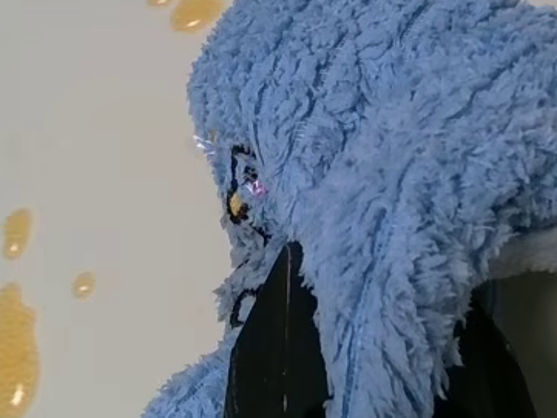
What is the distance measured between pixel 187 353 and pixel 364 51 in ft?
0.278

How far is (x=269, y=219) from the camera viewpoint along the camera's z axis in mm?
112

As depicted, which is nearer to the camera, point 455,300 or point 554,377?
point 455,300

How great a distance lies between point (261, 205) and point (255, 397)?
4.2cm

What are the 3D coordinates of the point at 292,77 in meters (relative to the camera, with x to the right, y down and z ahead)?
(0.003, -0.023, 0.107)

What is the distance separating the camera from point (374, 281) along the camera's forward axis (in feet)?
0.266

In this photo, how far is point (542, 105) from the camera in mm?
92

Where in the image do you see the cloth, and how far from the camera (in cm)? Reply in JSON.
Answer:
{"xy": [411, 175], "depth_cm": 8.8}

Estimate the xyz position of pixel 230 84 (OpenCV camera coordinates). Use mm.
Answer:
(-9, -24, 118)

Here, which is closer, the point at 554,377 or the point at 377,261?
the point at 377,261

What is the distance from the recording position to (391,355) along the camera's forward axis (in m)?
0.076

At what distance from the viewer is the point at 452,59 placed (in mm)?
97

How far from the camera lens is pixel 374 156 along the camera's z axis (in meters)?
0.093

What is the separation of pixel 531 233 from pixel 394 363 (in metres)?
0.039

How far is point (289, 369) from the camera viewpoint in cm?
8.0

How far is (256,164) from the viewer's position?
11.3cm

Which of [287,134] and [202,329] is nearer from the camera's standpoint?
[287,134]
